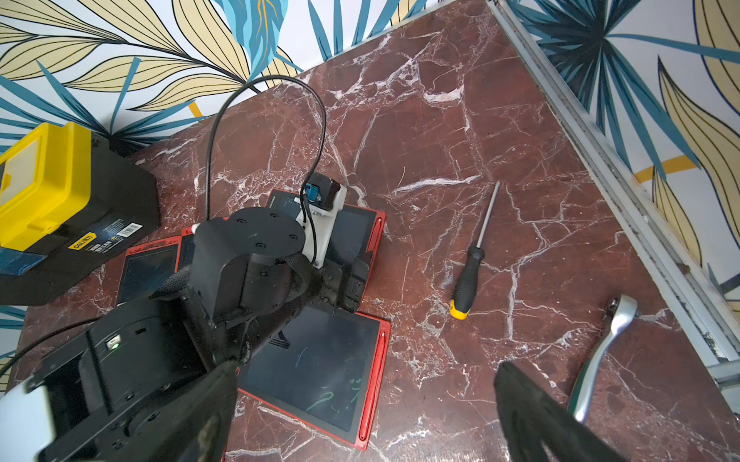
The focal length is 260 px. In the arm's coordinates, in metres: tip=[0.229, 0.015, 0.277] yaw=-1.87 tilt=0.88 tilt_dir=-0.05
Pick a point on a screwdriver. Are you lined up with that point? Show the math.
Screwdriver: pixel (466, 286)
Where the gripper would land, going straight down: (422, 350)
Offset right in the picture ≈ 0.059 m
Offset up in the picture ≈ 0.069 m
Picture right, in the arm's axes = (cos(yaw), sin(yaw)) = (cos(-1.87), sin(-1.87)) = (-0.295, -0.956)
Picture up, in the arm's axes = (-sin(yaw), cos(yaw)) = (0.956, -0.295)
Move = offset right * picture right + offset up * picture up = 0.059 * (-0.295, -0.956) + 0.069 * (0.956, -0.295) = (0.049, -0.077) m
New position = tip + move = (0.229, 0.015) + (0.049, -0.077) = (0.278, -0.062) m
Distance to move = sqrt(0.049^2 + (-0.077)^2) = 0.091 m
Lined up (within 0.02 m)? 0.091 >= 0.02, so no
